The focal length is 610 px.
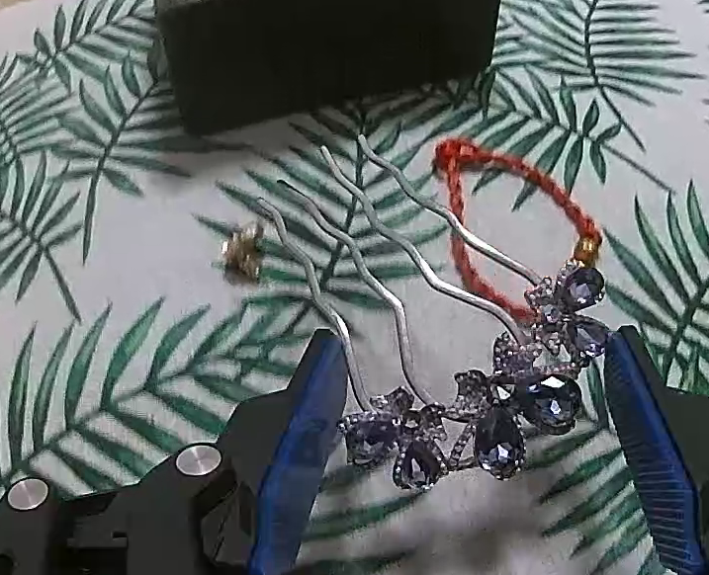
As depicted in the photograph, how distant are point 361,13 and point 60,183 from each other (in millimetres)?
128

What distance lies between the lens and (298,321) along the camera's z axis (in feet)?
0.57

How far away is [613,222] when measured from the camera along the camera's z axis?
188 millimetres

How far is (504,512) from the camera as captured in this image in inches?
5.47

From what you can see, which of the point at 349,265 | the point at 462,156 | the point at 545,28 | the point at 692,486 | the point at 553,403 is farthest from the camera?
the point at 545,28

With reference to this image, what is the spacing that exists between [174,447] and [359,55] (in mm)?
147

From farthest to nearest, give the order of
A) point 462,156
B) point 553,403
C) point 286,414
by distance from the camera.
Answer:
1. point 462,156
2. point 553,403
3. point 286,414

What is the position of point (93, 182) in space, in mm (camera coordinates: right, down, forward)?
(-98, -35, 210)

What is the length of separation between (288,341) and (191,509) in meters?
0.10

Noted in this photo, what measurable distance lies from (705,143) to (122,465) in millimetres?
235

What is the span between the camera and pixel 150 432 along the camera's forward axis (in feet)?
0.51

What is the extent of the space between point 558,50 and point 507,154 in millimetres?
78

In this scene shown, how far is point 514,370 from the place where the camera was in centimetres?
12.7

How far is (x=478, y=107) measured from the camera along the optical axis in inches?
8.83

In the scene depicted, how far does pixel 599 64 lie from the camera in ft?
0.79

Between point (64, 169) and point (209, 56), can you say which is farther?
point (64, 169)

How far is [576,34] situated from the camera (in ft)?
0.84

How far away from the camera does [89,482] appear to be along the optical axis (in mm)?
147

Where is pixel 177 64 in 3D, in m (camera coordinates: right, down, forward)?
(-0.062, -0.072, 0.190)

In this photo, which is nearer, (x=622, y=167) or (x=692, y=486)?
(x=692, y=486)

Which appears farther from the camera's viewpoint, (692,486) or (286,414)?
(286,414)

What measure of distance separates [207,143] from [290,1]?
0.205 feet

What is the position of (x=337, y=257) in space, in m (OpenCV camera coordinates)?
(-0.005, -0.009, 0.186)
